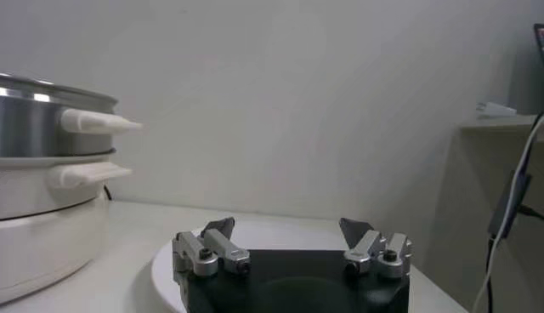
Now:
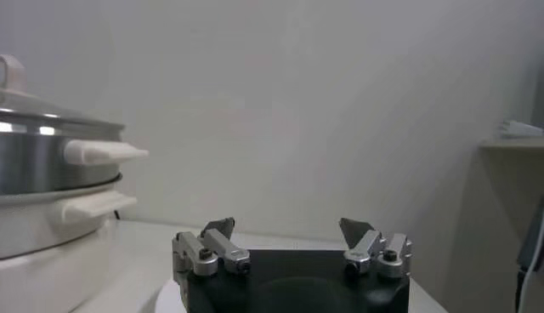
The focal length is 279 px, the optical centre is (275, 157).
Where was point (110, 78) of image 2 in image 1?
[98, 58]
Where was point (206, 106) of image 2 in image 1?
[196, 87]
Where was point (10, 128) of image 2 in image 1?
[5, 93]
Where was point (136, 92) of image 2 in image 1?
[124, 72]
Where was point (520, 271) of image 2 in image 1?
[490, 239]
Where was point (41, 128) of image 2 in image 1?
[35, 95]
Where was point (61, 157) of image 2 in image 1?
[58, 124]
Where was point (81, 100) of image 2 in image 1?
[67, 81]
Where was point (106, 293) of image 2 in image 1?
[102, 262]
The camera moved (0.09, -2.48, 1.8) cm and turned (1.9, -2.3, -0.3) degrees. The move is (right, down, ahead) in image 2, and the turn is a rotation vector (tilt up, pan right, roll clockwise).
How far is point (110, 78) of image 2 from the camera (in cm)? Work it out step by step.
Same point in image 1: (98, 58)
Lens distortion: small
Corrected for the turn = (98, 58) rotated by (-1.9, 2.3, 0.3) degrees = (116, 70)
Disparity in y = 70 - 78 = -8 px, too small to triangulate
Depth by eye ~ 64.3 cm
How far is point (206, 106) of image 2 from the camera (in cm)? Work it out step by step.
Same point in image 1: (196, 87)
Lens distortion: small
Corrected for the turn = (196, 87) rotated by (-1.9, 2.3, 0.3) degrees = (209, 97)
Disparity in y = 97 - 106 = -9 px, too small to triangulate
Depth by eye ~ 65.0 cm
